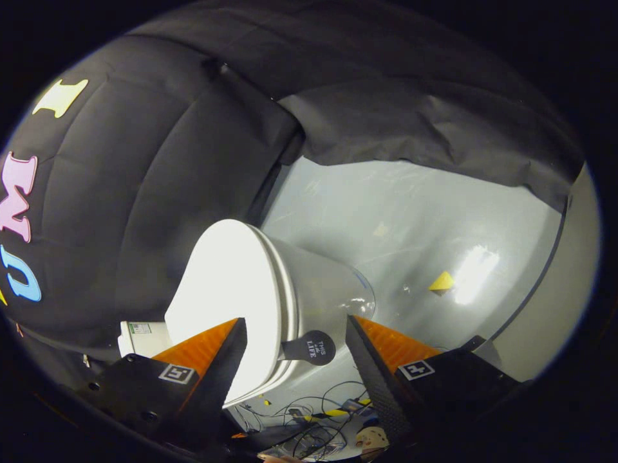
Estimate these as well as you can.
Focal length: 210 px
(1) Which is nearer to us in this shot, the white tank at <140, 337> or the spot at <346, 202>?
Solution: Closer: the white tank at <140, 337>
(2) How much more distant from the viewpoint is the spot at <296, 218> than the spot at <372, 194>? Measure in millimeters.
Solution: Close to 199 millimetres.
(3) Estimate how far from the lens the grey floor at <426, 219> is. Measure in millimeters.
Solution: Depth: 559 millimetres.
